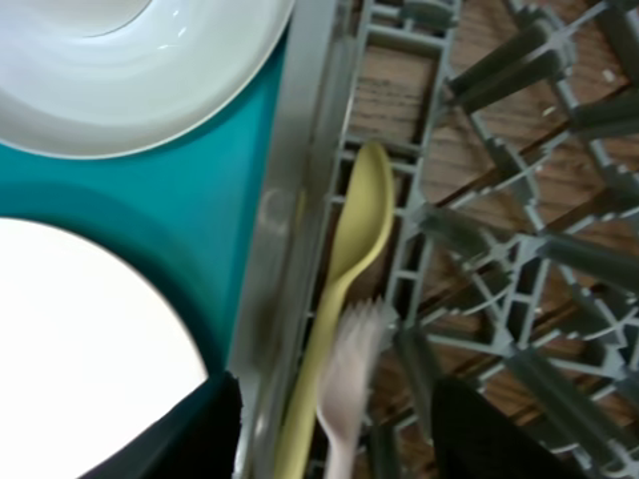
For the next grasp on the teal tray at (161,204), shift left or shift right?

Should be left.

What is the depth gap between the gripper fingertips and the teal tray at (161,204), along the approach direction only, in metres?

Approximately 0.115 metres.

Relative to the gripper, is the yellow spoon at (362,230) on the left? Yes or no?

no

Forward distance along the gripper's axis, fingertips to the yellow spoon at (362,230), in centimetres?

8.4 centimetres forward.

